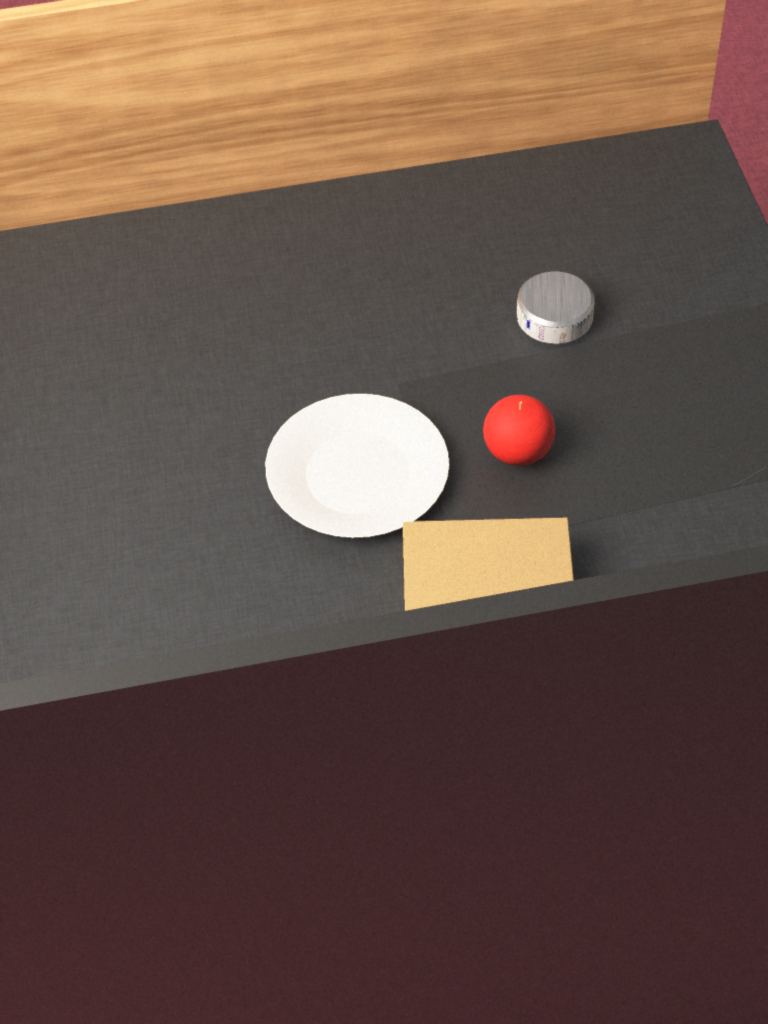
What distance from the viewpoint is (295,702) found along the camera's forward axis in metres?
1.201

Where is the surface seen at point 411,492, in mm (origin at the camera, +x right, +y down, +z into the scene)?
(28, -20, 1863)

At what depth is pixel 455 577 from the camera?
1.744 metres

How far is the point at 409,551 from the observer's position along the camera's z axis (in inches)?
69.47

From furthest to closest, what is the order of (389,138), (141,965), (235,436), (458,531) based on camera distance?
(389,138) → (235,436) → (458,531) → (141,965)

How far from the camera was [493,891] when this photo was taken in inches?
58.97

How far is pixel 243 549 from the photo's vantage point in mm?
1835

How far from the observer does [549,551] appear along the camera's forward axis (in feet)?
5.775

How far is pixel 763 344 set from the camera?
6.515 ft

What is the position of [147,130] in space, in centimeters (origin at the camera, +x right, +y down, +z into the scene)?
(-27.9, -45.0, 212.1)

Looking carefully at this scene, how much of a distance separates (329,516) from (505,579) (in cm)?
21.1

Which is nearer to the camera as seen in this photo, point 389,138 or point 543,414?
point 543,414

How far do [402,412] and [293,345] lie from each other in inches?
6.61

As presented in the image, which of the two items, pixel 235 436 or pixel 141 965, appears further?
pixel 235 436

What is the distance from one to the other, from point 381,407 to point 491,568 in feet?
0.864

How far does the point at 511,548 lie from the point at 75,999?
0.594 meters

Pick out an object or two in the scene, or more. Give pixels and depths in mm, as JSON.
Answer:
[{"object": "plate", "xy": [357, 465], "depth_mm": 1892}]

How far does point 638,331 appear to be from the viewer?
2002 mm
